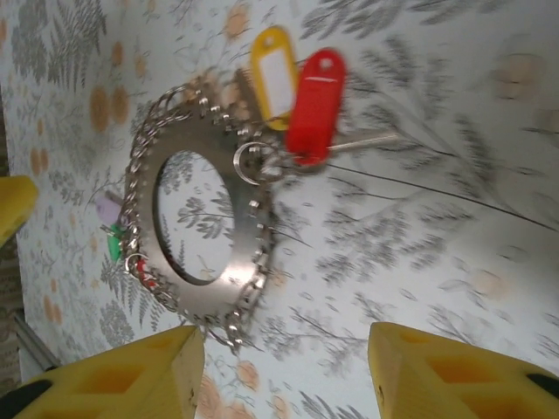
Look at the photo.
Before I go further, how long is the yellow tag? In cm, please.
5.0 centimetres.

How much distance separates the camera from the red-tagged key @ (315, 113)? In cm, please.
14.7 centimetres.

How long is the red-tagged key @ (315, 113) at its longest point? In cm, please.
5.1 centimetres.

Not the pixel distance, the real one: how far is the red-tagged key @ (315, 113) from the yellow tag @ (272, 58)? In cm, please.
4.0 centimetres.

